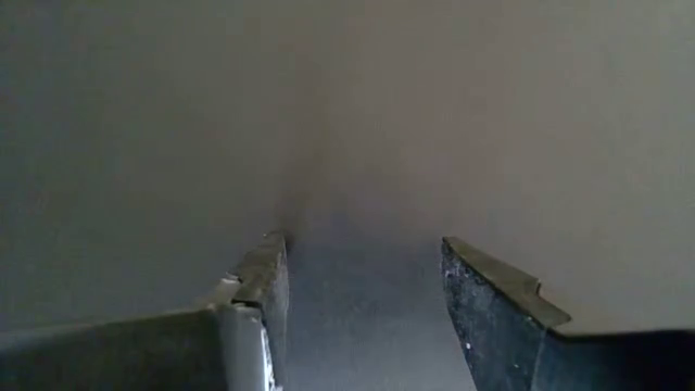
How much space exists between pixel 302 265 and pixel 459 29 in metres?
0.098

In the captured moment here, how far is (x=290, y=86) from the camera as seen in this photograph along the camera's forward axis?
0.401 feet

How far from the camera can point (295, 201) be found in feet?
0.388

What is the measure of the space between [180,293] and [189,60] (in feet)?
0.264

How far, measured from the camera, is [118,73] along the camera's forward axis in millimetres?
124

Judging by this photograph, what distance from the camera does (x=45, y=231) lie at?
0.390 feet

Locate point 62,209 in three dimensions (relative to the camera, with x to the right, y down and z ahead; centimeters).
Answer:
(-9.7, 0.5, 11.9)

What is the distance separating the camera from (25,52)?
125mm

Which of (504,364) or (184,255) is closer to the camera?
(504,364)

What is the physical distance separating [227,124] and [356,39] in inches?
2.12

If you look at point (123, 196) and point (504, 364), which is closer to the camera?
point (504, 364)

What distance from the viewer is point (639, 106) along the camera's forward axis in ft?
0.393

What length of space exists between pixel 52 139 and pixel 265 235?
84 mm

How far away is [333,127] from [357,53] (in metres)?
0.028

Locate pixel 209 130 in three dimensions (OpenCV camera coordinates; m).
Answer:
(-0.047, -0.022, 0.121)

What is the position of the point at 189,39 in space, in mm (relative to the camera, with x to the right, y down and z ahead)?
(-56, -55, 124)

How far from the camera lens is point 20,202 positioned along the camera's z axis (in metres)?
0.120

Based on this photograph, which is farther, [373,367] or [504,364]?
[373,367]

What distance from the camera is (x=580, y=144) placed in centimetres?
11.9

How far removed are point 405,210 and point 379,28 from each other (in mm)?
64

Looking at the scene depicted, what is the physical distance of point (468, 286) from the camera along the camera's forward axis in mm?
84
